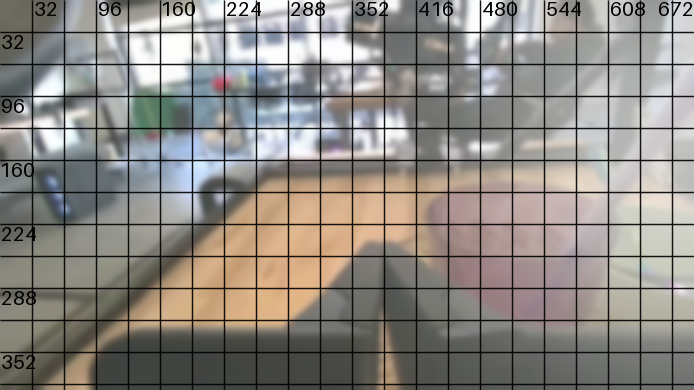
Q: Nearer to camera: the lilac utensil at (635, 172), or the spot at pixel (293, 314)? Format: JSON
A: {"result": "lilac utensil at (635, 172)"}
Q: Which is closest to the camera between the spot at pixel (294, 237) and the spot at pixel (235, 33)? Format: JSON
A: {"result": "spot at pixel (294, 237)"}
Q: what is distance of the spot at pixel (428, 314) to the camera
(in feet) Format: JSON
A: {"result_ft": 0.2}
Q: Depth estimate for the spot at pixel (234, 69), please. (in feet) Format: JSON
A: {"result_ft": 16.0}
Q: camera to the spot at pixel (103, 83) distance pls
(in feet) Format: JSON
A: {"result_ft": 13.0}
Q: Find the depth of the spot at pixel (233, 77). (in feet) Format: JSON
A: {"result_ft": 15.8}
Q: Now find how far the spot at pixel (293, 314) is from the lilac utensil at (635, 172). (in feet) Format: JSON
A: {"result_ft": 1.1}
